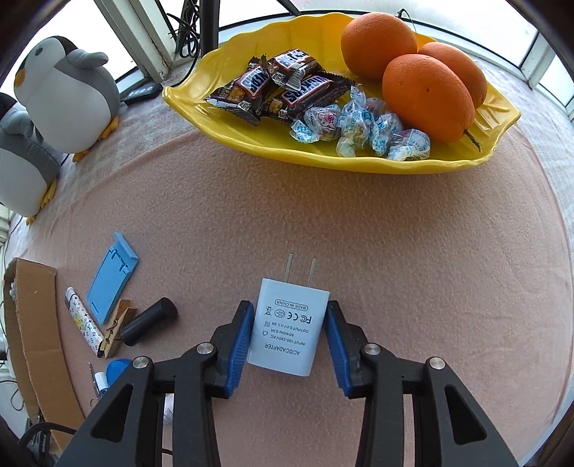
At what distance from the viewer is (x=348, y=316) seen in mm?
123

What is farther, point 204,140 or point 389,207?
point 204,140

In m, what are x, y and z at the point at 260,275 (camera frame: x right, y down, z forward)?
(-0.017, 0.016, 0.134)

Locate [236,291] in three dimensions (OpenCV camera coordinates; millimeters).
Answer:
(-31, 25, 133)

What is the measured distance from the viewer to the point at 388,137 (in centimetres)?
11.3

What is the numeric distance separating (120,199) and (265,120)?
0.15 meters

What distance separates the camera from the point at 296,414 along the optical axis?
0.11 m

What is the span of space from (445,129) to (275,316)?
158 mm

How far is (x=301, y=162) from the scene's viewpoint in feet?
0.31

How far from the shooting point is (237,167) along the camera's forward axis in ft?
0.50

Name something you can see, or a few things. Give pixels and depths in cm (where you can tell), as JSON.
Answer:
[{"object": "yellow dish", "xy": [251, 140]}, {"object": "white AC adapter", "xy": [287, 327], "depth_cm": 10.5}, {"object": "patterned tube", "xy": [85, 322]}, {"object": "blue cap", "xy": [118, 370]}, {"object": "wooden clothespin", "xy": [117, 328], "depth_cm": 12.4}, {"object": "black cylinder", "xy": [149, 322], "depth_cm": 12.0}]

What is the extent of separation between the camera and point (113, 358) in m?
0.13

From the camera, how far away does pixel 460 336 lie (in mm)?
111

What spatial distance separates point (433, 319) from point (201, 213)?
0.17 meters

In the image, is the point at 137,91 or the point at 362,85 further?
the point at 137,91

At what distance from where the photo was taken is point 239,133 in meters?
0.13

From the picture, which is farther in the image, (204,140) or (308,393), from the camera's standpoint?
(204,140)

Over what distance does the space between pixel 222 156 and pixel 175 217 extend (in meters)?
0.06
